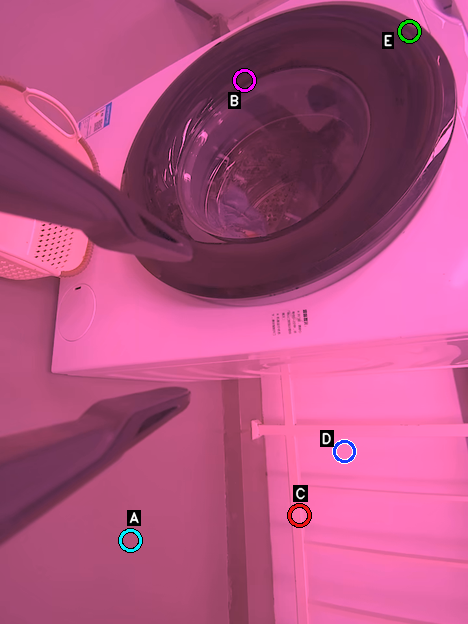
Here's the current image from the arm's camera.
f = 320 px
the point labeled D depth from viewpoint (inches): 43.2
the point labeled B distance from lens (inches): 20.1
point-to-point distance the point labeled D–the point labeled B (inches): 43.5
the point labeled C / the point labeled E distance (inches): 50.2
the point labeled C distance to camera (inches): 43.0
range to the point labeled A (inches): 26.3
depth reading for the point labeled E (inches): 14.4
